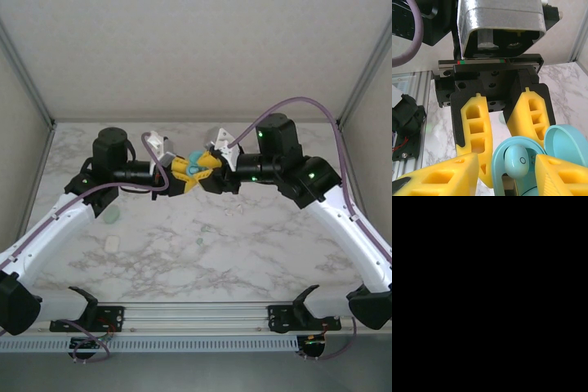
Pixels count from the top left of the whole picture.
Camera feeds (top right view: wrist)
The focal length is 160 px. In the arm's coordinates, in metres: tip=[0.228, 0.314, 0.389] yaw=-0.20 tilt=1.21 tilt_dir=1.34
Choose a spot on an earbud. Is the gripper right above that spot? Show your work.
Earbud: pixel (518, 159)
Going straight down, the gripper lands at: (506, 166)
Error right in the image ≈ 0.007 m
Error up in the image ≈ 0.004 m
Image right, in the arm's axes = (cos(yaw), sin(yaw)) = (cos(-0.20), sin(-0.20)) = (0.980, -0.199)
Image up, in the arm's axes = (-sin(yaw), cos(yaw)) = (0.199, 0.980)
Move = error right × image right + error up × image up = 0.007 × (0.980, -0.199) + 0.004 × (0.199, 0.980) = (0.008, 0.003) m
New position = tip + move = (0.228, 0.314) + (0.008, 0.003) = (0.236, 0.317) m
Distance to move = √(0.008² + 0.003²) = 0.009 m
Lined up (within 0.02 m)? 0.009 < 0.02, so yes
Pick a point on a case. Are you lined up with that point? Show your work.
Case: pixel (498, 161)
Going straight down, the gripper lands at: (506, 166)
Error right in the image ≈ -0.004 m
Error up in the image ≈ 0.006 m
Image right, in the arm's axes = (cos(yaw), sin(yaw)) = (cos(-0.20), sin(-0.20)) = (0.980, -0.199)
Image up, in the arm's axes = (-sin(yaw), cos(yaw)) = (0.199, 0.980)
Move = error right × image right + error up × image up = -0.004 × (0.980, -0.199) + 0.006 × (0.199, 0.980) = (-0.003, 0.007) m
New position = tip + move = (0.228, 0.314) + (-0.003, 0.007) = (0.225, 0.321) m
Distance to move = √((-0.003)² + 0.007²) = 0.008 m
Lined up (within 0.02 m)? 0.008 < 0.02, so yes
